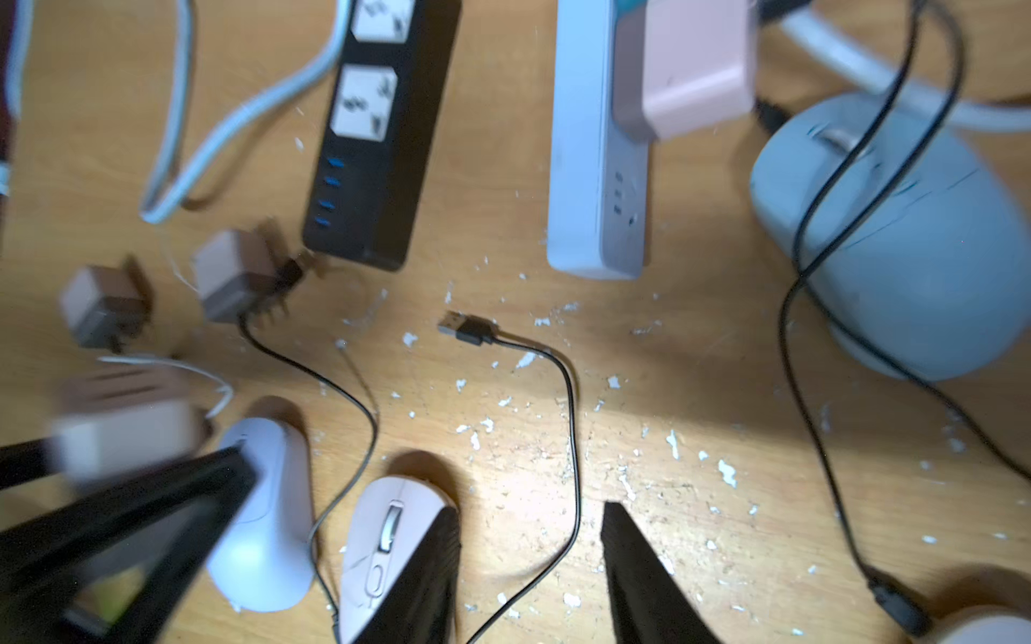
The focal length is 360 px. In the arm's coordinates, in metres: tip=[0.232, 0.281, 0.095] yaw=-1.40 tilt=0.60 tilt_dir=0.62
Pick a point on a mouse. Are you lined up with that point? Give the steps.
Mouse: at (259, 562)
Where the gripper would land, going straight down: (584, 442)
Gap right in the picture ≈ -0.176 m
Gap up in the picture ≈ -0.069 m
Picture right, in the arm's axes = (cos(yaw), sin(yaw)) = (cos(-1.40), sin(-1.40)) = (0.170, -0.985)
Picture up, in the arm's axes = (-sin(yaw), cos(yaw)) = (0.985, 0.170)
Move = gap right × picture right + gap up × picture up = -0.176 × (0.170, -0.985) + (-0.069) × (0.985, 0.170) = (-0.098, 0.162) m
Goal = tip + move = (0.232, 0.281) + (-0.098, 0.162) = (0.134, 0.443) m
Length of the move = √((-0.098)² + 0.162²) = 0.189 m
Lined up (within 0.02 m)? 0.189 ≥ 0.02, so no
